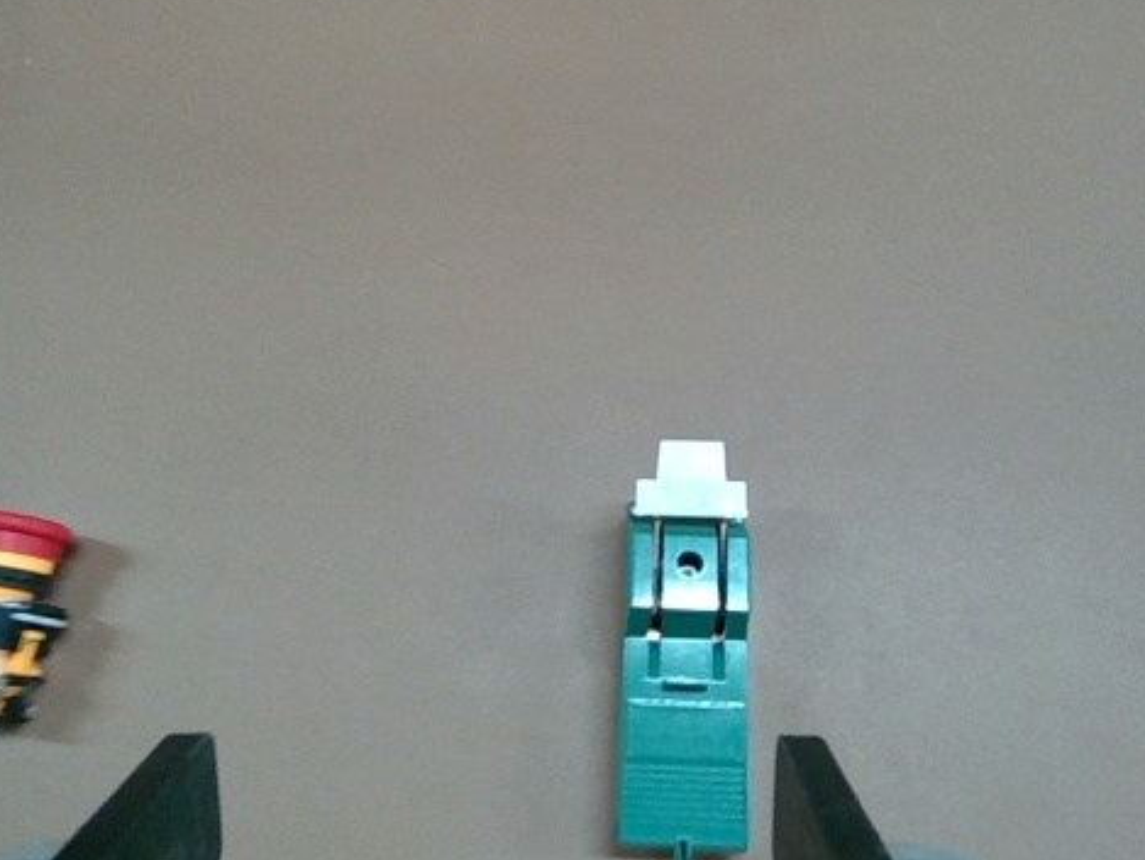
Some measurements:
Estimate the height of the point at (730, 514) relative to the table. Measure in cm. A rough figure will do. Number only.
5
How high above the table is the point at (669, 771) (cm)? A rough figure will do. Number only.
3
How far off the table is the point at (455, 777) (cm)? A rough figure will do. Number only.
0
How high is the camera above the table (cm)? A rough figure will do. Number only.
36
